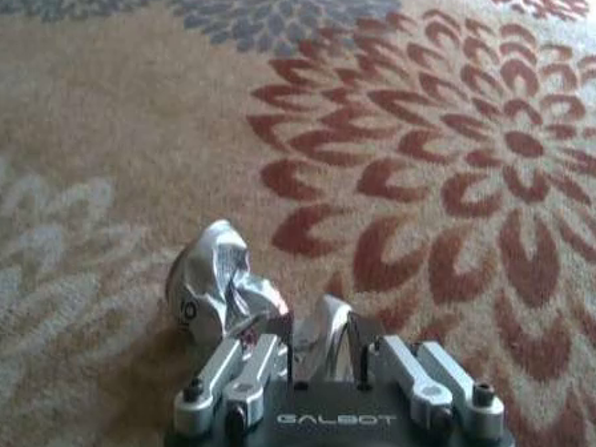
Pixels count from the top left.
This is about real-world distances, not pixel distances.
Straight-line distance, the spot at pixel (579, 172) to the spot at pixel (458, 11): 32.3 cm.
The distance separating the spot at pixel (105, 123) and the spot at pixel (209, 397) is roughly 33.0 cm.
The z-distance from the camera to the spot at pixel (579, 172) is 41.0 cm.
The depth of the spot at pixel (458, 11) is 65.3 cm.
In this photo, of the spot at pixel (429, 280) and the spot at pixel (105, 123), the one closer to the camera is the spot at pixel (429, 280).
